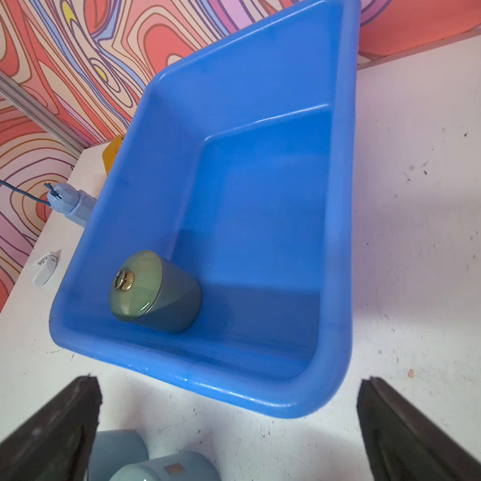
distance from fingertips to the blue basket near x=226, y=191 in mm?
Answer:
358
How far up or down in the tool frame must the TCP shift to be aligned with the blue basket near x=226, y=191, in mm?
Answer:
down 40
